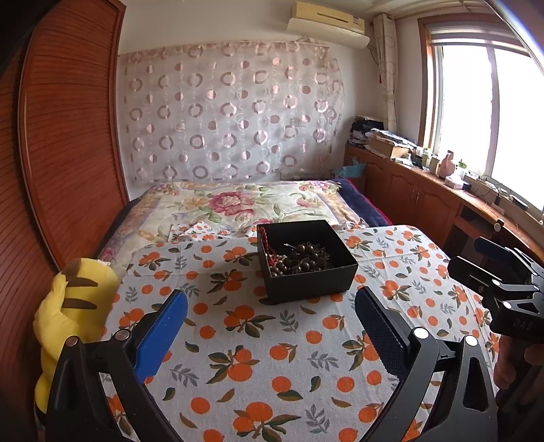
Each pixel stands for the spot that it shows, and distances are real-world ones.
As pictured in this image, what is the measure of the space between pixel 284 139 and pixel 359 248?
6.175ft

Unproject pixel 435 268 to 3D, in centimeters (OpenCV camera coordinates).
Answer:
(34.6, 7.8, 33.7)

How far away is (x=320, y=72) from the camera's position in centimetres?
164.8

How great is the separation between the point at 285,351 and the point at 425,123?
7.066 ft

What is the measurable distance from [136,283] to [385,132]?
2105 mm

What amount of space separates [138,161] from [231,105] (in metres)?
1.100

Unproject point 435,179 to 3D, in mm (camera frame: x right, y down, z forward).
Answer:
(1212, -389, 1167)

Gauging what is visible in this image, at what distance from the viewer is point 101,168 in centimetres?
78.6

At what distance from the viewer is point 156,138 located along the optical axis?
5.618 feet

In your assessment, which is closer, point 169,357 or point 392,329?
point 392,329

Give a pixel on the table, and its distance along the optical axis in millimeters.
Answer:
(258, 357), 214 millimeters

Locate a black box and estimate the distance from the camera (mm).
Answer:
[306, 262], 305 mm

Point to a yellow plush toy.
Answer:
(67, 306)

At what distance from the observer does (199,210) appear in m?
1.098

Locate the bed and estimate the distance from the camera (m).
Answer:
(237, 204), 1.165 m

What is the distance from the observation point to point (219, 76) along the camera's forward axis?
5.030 feet

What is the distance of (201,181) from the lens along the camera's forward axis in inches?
80.91

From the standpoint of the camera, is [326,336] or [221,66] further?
[221,66]

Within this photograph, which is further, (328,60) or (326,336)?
(328,60)

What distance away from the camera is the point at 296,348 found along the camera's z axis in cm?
22.5

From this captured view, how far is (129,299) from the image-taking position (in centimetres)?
26.3
